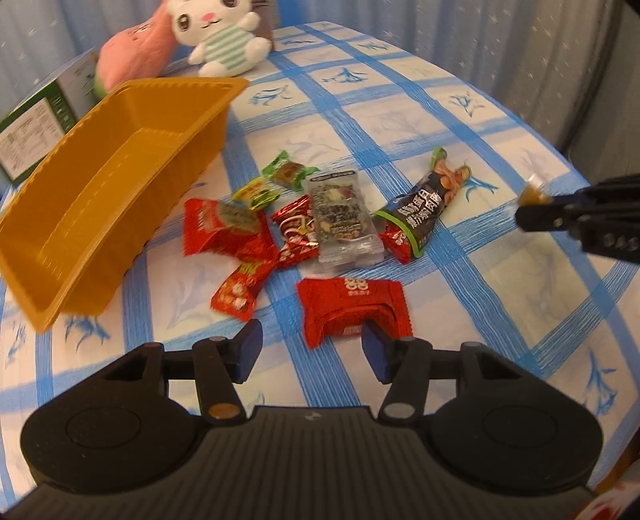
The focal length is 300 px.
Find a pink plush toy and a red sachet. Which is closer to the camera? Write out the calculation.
Pink plush toy: at (139, 53), depth ≈ 35.3 cm
Red sachet: at (336, 306), depth ≈ 16.4 cm
Depths: 16.4 < 35.3
Answer: red sachet
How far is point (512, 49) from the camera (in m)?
0.634
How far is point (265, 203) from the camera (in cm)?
23.1
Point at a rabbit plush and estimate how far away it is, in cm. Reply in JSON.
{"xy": [219, 27], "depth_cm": 32.3}
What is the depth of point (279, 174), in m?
0.245
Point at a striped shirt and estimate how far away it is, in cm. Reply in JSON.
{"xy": [225, 47], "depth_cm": 34.4}
